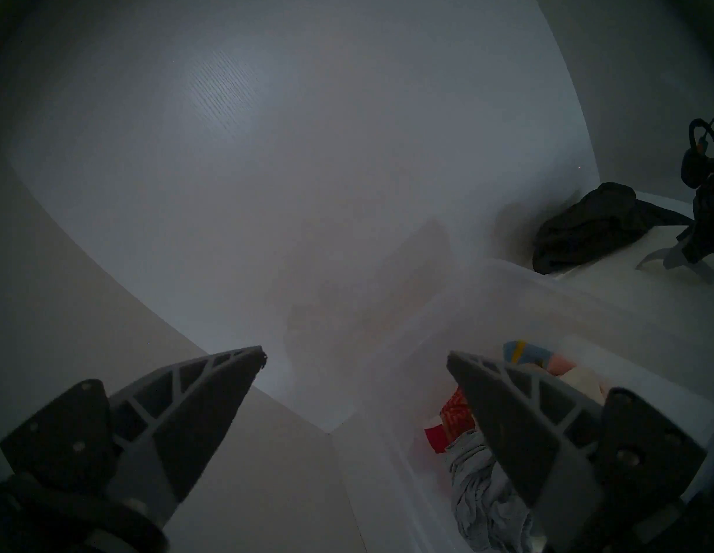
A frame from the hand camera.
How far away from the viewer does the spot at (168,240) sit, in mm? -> 405mm
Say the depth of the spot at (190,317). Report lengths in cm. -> 45.8cm
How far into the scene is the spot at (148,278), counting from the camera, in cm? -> 41.2cm
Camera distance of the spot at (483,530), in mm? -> 251mm
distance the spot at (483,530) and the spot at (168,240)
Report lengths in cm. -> 55.3cm
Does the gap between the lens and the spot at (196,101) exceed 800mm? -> no
